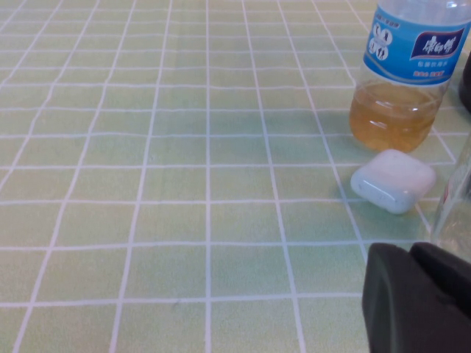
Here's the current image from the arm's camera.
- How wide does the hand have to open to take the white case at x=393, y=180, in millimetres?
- 43 millimetres
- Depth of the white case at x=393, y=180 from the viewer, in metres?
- 0.300 metres
